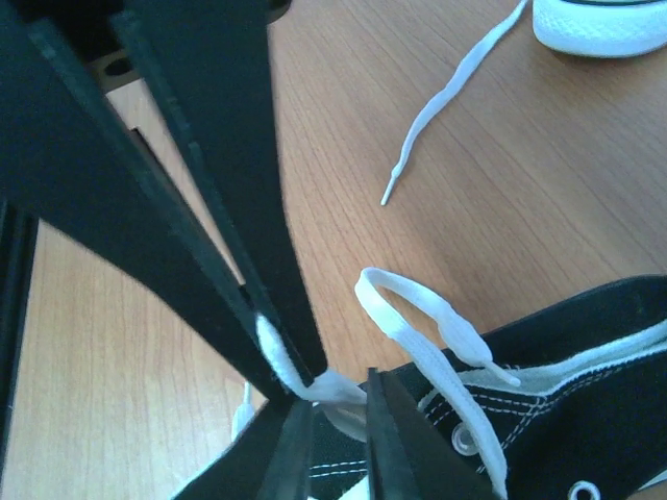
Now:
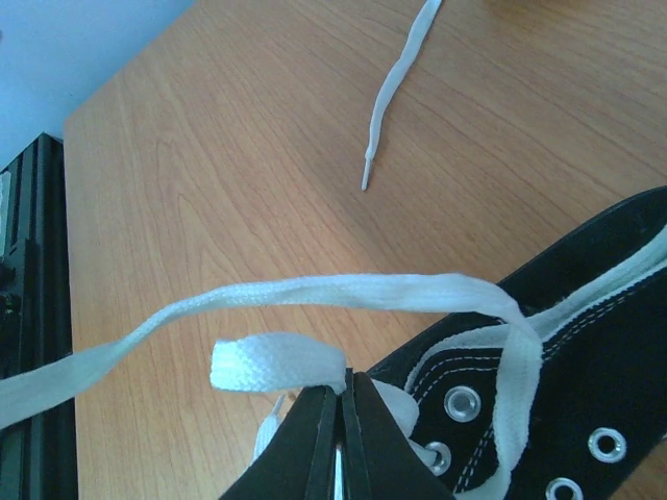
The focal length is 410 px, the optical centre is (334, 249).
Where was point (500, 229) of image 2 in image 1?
[507, 278]
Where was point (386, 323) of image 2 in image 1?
[380, 339]
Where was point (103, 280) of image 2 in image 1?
hidden
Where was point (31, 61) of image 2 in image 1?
out of view
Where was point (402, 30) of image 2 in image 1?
[449, 62]
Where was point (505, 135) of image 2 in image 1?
[529, 192]
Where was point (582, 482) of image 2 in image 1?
out of view
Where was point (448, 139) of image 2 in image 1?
[474, 179]
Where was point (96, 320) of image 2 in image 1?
[65, 260]
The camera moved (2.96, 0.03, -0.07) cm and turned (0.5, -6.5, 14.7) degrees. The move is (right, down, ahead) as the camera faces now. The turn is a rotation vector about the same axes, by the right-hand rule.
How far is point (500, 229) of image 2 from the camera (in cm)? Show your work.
Same point in image 1: (507, 278)
Lens distortion: small
Corrected for the turn = (507, 278) rotated by (-0.5, 6.5, -14.7) degrees = (567, 230)
Shift in x = 567 - 500 = 67 px
Pixels from centre = 567 - 334 = 233 px
Depth = (focal length * move right - pixels from centre * move ahead) / shift = (410 * 2.96 - 233 * (-0.07)) / 67 = (1213.6 - (-16.31)) / 67 = 1229.91 / 67 = 18.4 cm
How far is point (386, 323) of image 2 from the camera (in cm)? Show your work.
Same point in image 1: (380, 339)
Lens distortion: small
Corrected for the turn = (380, 339) rotated by (-0.5, 6.5, -14.7) degrees = (450, 324)
Shift in x = 450 - 386 = 64 px
Pixels from centre = 450 - 334 = 116 px
Depth = (focal length * move right - pixels from centre * move ahead) / shift = (410 * 2.96 - 116 * (-0.07)) / 64 = (1213.6 - (-8.12)) / 64 = 1221.72 / 64 = 19.1 cm
